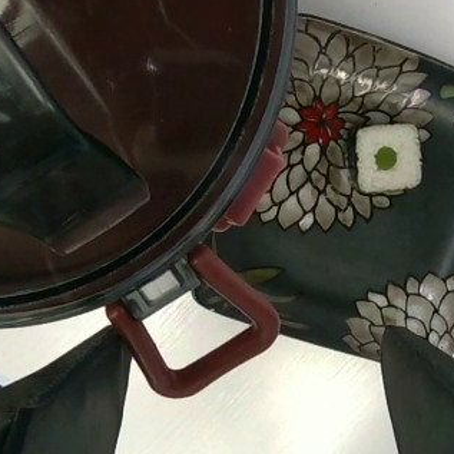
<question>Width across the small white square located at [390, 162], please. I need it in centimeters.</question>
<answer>4.0</answer>
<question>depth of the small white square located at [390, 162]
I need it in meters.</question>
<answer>0.346</answer>
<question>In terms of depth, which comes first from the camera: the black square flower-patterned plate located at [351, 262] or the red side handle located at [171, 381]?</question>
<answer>red side handle</answer>
